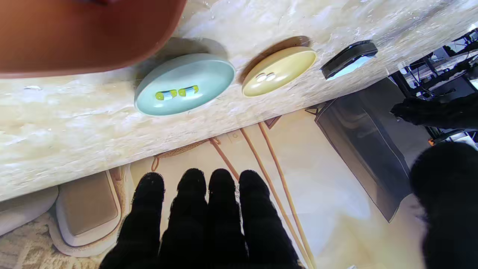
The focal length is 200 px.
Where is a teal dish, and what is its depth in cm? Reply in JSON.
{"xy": [193, 77], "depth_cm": 20.2}
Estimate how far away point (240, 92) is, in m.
0.321
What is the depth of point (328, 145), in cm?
72.4
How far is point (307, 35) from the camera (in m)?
0.230
